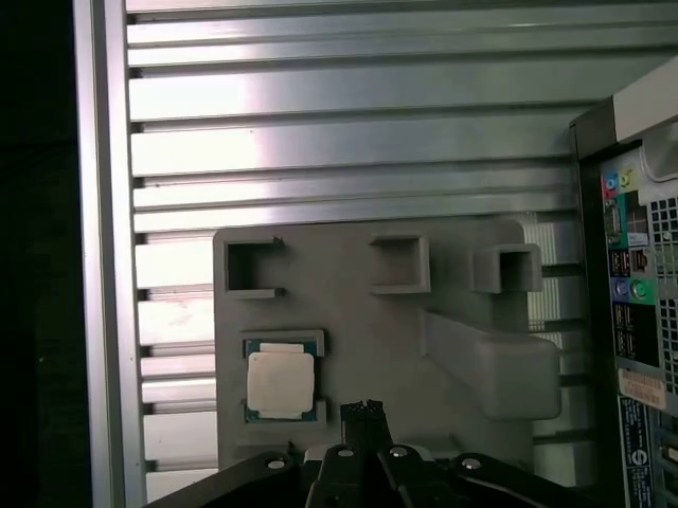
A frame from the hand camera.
From where this photo was taken, how far away is the spot at pixel (586, 160) (meters)? Round it. Format: JSON
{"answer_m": 0.28}
I need the actual distance from the spot at pixel (410, 278) to the spot at pixel (196, 83), not the on-screen one. Answer in meters. Round it. Format: JSON
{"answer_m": 0.21}
Let me check the distance from the spot at pixel (586, 160) to the spot at pixel (422, 196). Answer in meters. Round it. Format: JSON
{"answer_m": 0.11}
From where this photo was taken, how far away is the spot at pixel (396, 138) (meters)? Round it. Format: JSON
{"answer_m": 0.30}
how far away is the spot at pixel (184, 319) from the camera in this shot
Answer in meters. Round it. Format: JSON
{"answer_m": 0.30}
Checking: how far is the spot at pixel (396, 138) from the spot at pixel (283, 352) (meters)? Round it. Format: JSON
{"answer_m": 0.17}
distance camera the spot at pixel (422, 196)
Answer in meters. Round it. Format: JSON
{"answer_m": 0.30}
is the spot at pixel (283, 352) closer than 0.52 meters to the camera
Format: JSON
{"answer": true}
